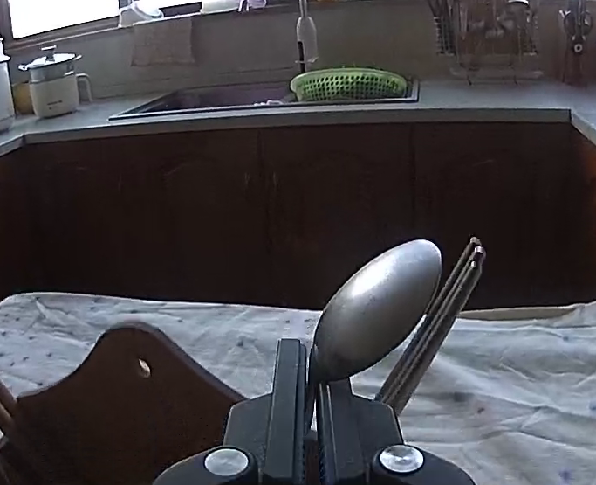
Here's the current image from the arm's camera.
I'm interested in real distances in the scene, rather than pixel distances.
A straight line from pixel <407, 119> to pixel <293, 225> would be 0.4 m long.
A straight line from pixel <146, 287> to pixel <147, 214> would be 0.2 m long.
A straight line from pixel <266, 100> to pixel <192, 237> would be 0.4 m long.
